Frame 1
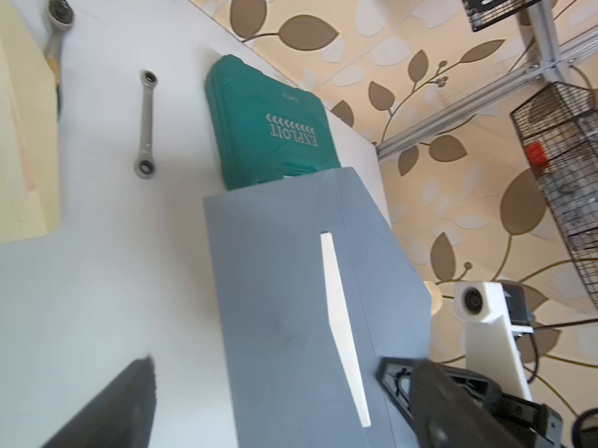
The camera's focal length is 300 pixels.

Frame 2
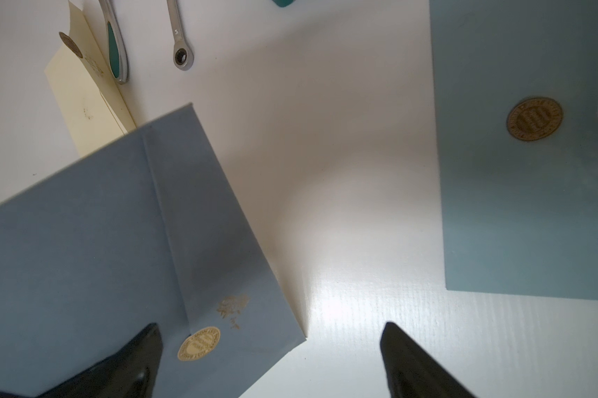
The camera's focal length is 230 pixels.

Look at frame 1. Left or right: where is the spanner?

left

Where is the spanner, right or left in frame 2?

left

